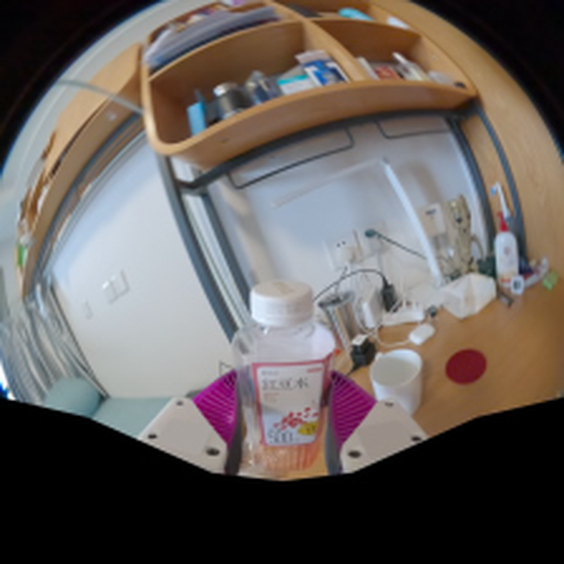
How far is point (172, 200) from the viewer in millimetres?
367

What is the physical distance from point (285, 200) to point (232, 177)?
22.4 centimetres

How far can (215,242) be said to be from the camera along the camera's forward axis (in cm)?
56.3

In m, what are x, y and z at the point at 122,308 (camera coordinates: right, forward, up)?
(-0.651, 0.711, -0.111)

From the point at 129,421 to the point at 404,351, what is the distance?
3.575 ft

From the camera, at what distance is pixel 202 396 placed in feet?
0.33

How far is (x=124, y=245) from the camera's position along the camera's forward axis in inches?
25.51

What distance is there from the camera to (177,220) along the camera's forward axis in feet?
1.24

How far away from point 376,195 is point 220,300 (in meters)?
0.47

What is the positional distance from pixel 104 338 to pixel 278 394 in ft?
3.68

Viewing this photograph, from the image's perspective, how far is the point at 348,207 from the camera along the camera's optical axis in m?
0.54

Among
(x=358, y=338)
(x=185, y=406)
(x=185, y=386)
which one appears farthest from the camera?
(x=185, y=386)

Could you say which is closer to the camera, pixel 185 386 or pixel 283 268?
pixel 283 268

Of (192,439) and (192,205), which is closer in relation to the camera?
(192,439)

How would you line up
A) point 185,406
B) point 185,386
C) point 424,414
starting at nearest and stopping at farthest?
point 185,406 → point 424,414 → point 185,386

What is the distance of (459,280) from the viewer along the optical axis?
382 mm

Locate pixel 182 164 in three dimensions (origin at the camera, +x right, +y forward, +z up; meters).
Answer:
(-0.298, 0.539, 0.346)

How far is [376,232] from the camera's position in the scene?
53.2 centimetres

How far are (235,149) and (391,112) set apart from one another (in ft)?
1.25

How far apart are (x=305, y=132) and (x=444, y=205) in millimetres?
386

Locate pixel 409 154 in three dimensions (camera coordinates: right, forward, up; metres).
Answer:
(0.371, 0.484, 0.370)

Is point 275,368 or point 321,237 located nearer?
point 275,368

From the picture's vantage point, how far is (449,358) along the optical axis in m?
0.29
